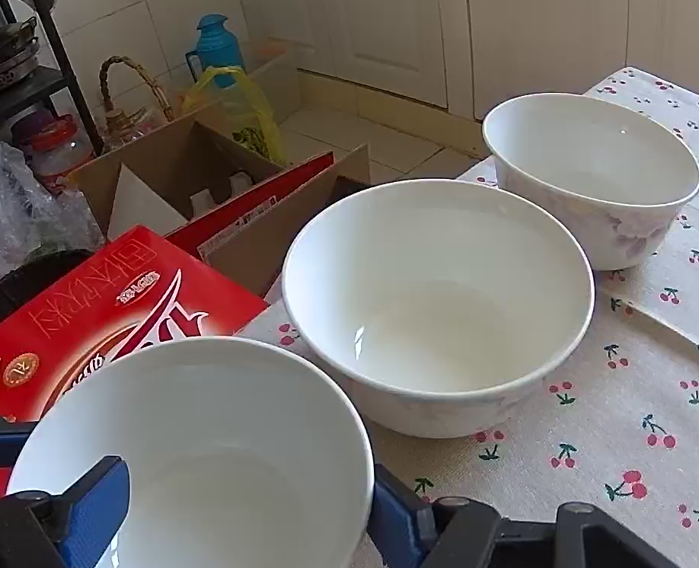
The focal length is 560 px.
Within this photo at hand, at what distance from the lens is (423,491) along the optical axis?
19.1cm

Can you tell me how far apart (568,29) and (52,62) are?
48.36 inches

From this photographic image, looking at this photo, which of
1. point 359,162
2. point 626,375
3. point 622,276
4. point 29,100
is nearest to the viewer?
point 626,375

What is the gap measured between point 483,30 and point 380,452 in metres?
1.18

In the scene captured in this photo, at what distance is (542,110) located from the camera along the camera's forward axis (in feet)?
0.95

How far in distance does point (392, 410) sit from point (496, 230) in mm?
94

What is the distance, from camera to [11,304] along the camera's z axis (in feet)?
2.52

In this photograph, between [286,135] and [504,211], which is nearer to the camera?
[504,211]

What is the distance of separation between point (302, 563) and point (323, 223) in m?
0.13

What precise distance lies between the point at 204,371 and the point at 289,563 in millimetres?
61

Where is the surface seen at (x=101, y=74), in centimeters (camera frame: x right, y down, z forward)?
(-65.6, -60.0, 139.2)

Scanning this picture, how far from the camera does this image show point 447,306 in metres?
0.24

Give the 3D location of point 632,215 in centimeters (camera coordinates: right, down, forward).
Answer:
(11.9, -3.1, 21.5)

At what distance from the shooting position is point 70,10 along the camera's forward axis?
51.27 inches

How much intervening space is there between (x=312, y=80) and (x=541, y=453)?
161.3 centimetres

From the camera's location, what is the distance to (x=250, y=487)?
15.4 centimetres

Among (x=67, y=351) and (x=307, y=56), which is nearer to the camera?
(x=67, y=351)

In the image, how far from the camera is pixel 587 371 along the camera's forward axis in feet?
0.74

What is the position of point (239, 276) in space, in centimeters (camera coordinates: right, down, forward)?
(-13.5, -1.0, 69.0)

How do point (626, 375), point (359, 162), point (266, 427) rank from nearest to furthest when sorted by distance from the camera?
point (266, 427), point (626, 375), point (359, 162)

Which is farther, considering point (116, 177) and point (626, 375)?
point (116, 177)

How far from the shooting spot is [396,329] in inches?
9.48

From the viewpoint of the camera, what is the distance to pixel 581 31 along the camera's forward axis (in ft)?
3.24
